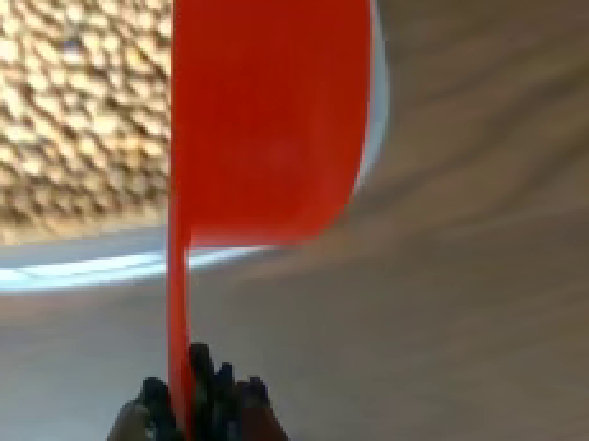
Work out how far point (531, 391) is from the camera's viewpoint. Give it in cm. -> 31
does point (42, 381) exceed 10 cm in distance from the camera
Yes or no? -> yes
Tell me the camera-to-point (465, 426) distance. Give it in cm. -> 31
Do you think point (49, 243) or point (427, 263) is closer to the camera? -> point (49, 243)
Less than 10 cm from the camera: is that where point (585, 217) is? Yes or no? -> no
